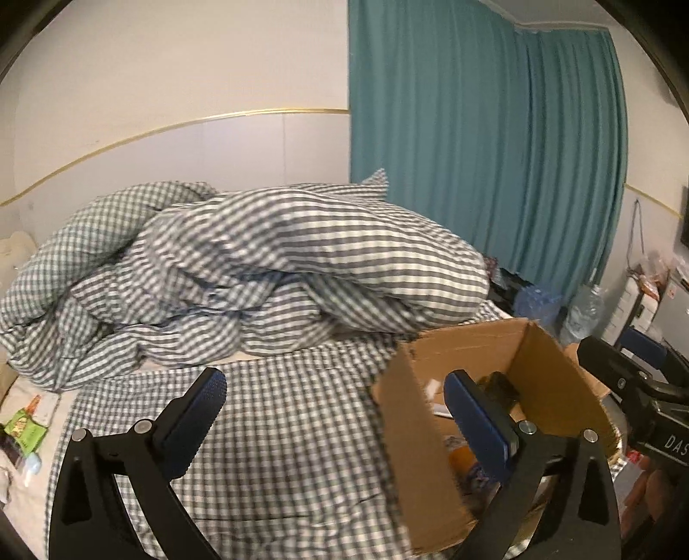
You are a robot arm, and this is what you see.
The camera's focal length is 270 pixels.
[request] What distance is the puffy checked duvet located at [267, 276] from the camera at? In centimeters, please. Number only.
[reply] 49
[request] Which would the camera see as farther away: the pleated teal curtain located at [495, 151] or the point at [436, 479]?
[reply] pleated teal curtain located at [495, 151]
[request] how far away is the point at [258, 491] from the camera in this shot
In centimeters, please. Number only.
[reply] 29
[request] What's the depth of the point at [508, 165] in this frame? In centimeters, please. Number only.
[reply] 158
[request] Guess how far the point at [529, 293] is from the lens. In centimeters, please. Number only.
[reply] 144
